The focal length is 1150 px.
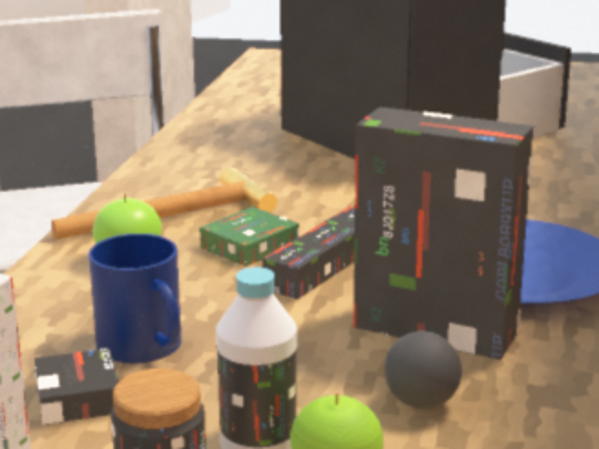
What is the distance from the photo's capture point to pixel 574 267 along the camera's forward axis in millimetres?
1279

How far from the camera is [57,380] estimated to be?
100.5 centimetres

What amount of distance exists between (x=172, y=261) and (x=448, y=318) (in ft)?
0.875

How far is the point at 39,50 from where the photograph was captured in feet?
8.005

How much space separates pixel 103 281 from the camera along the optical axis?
1063mm

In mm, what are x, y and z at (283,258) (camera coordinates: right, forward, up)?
(-17, 1222, -36)

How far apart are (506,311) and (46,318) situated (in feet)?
1.511

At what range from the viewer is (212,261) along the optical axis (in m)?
1.302

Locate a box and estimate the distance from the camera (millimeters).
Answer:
(247, 236), 1301 millimeters

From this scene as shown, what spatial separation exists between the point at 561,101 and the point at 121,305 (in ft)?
2.843

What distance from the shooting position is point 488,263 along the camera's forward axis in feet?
3.506

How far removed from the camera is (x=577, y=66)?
2051mm

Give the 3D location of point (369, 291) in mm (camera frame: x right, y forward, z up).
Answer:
(68, 1133, -65)

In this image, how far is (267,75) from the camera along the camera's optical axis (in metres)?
2.024

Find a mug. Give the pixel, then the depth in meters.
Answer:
(136, 296), 1.061 meters
